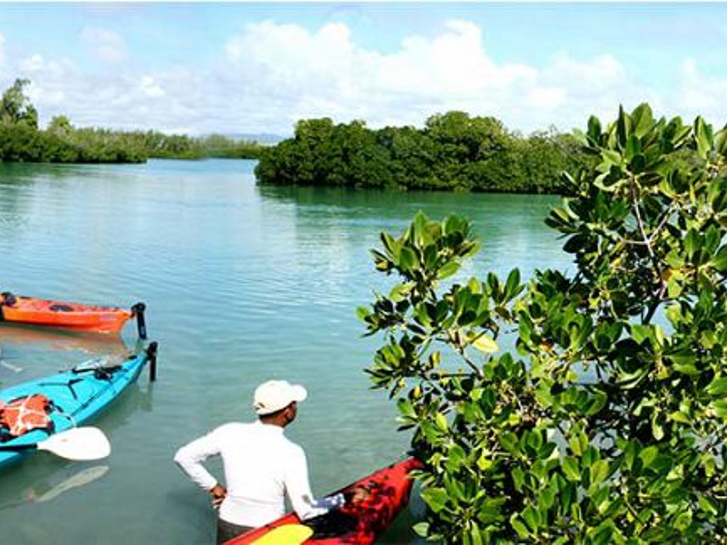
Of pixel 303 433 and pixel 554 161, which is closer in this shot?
pixel 303 433

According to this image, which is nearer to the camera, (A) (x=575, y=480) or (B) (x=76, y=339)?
(A) (x=575, y=480)

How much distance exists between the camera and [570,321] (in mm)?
4756

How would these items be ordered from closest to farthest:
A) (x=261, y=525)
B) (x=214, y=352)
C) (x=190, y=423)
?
1. (x=261, y=525)
2. (x=190, y=423)
3. (x=214, y=352)

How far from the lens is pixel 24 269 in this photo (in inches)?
829

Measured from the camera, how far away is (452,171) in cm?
6793

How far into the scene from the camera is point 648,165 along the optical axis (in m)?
4.78

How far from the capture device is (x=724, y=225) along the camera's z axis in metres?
4.86

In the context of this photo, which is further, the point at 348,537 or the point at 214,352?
the point at 214,352

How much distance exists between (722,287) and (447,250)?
54.9 inches

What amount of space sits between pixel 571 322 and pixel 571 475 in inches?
32.3

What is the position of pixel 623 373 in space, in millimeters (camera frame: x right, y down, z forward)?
(1321, 516, 4798)

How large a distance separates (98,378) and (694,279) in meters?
7.92

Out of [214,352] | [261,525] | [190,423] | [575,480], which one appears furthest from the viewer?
[214,352]

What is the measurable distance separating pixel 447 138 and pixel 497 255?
39525 millimetres

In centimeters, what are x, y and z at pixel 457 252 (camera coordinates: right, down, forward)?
(50, -11, 498)

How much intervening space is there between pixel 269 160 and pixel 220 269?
46.8 meters

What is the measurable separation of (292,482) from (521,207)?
1930 inches

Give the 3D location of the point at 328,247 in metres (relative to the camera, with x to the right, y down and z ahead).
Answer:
(-1.16, -0.81, 29.11)

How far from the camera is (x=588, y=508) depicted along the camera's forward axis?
430 cm

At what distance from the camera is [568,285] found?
5202 millimetres

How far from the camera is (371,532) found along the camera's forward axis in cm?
690

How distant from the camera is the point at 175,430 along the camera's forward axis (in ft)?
35.0
